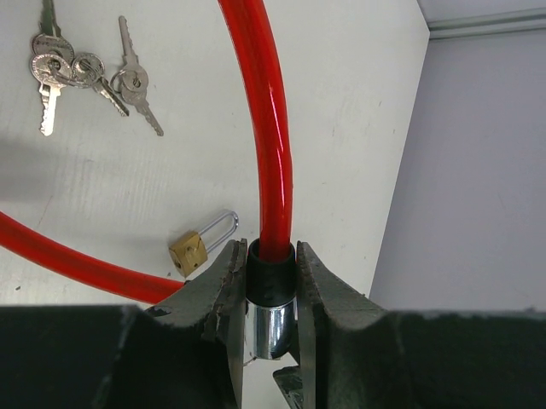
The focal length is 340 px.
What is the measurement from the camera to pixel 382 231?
2.162ft

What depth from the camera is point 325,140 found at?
1.390 feet

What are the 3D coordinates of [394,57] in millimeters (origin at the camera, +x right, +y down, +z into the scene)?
(198, -246, 542)

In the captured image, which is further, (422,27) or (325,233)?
(422,27)

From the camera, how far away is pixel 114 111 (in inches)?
8.44

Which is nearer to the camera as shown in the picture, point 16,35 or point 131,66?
point 16,35

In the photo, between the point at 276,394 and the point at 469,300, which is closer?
the point at 276,394

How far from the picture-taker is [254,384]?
40.6 centimetres

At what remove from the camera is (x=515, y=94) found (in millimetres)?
598

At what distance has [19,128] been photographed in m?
0.177

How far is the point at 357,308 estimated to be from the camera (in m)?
0.077

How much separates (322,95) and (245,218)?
0.591 ft

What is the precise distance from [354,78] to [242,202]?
253 mm

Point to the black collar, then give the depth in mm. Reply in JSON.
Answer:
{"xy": [271, 266], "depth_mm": 123}

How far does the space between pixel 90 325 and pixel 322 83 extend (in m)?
0.402

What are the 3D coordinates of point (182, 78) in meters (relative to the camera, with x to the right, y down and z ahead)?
(-0.068, -0.096, 0.248)

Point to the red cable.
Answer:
[275,128]

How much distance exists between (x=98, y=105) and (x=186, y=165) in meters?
0.078

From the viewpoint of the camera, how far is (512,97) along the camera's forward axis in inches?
23.62
